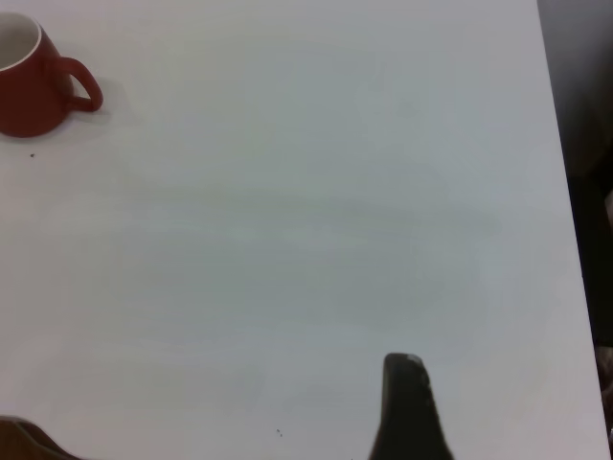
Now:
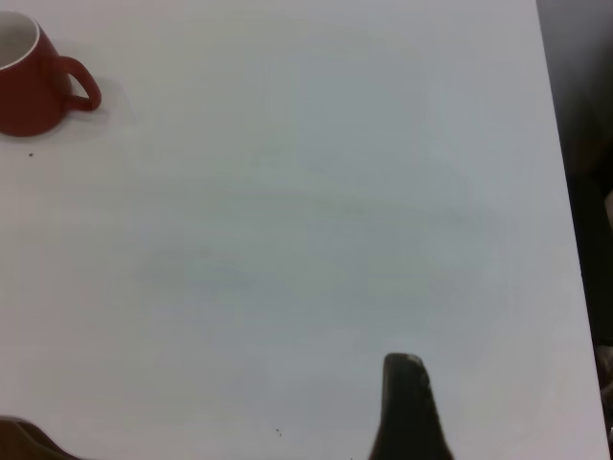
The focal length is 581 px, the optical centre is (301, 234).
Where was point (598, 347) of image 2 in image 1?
[596, 348]
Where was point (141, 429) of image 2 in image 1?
[141, 429]
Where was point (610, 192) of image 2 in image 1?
[610, 192]
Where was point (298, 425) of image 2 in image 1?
[298, 426]
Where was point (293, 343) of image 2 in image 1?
[293, 344]
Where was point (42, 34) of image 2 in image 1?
[44, 36]
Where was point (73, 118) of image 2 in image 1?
[74, 119]
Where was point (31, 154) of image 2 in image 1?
[32, 155]
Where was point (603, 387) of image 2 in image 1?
[604, 389]
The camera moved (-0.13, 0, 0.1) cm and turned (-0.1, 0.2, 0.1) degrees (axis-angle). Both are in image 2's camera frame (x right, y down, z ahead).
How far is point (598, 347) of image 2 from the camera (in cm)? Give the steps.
Same point in image 1: (596, 348)
Lens distortion: small
With the camera's turn undone = (596, 348) rotated by (0.1, -0.2, -0.1) degrees = (594, 346)
Parallax in x = 594 - 598 = -4 px, too small to triangulate
Estimated depth ≈ 57.9 cm
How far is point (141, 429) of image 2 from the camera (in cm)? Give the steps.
Same point in image 1: (141, 429)
Lens distortion: small
With the camera's turn undone = (141, 429) rotated by (0.1, -0.2, -0.1) degrees = (139, 428)
Parallax in x = 139 - 141 = -2 px, too small to triangulate
Estimated depth ≈ 44.9 cm
